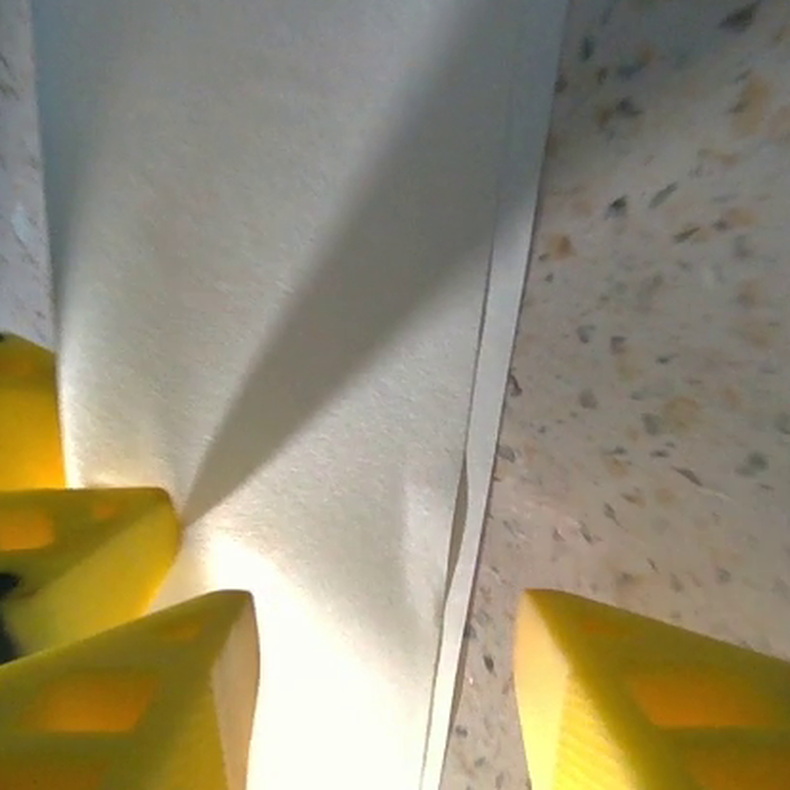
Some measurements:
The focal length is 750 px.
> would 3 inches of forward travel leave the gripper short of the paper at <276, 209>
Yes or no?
no
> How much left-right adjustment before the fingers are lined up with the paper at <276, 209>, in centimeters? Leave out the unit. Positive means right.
-1.7
